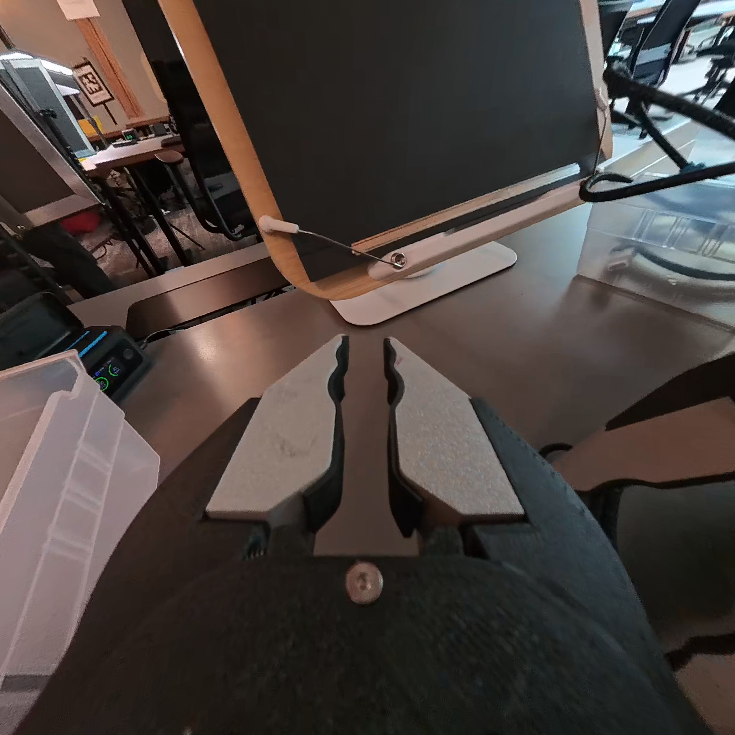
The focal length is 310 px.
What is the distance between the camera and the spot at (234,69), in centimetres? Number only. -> 17.7
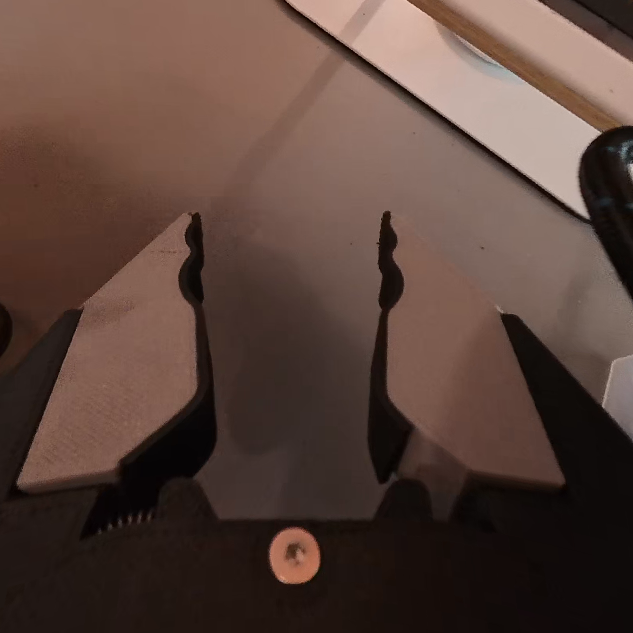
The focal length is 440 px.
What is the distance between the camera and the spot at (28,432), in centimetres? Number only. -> 6.8
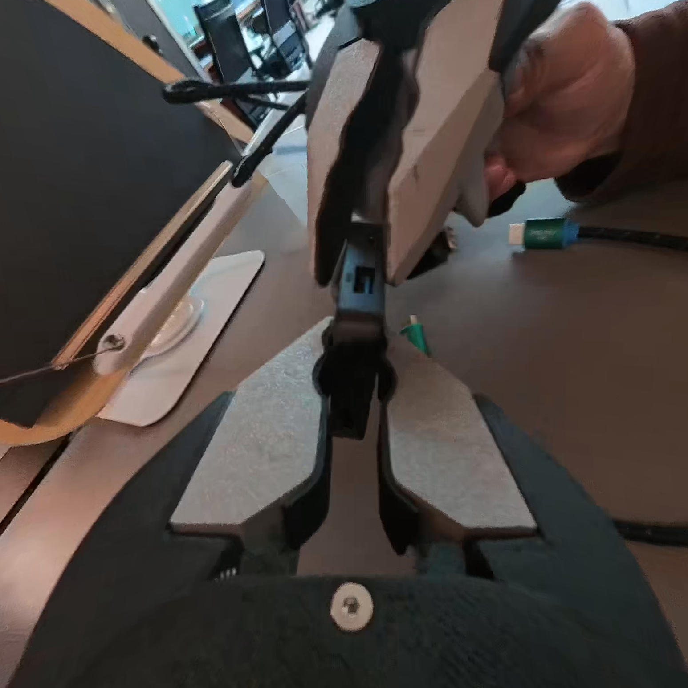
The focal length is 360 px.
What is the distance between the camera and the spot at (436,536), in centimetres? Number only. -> 6.4
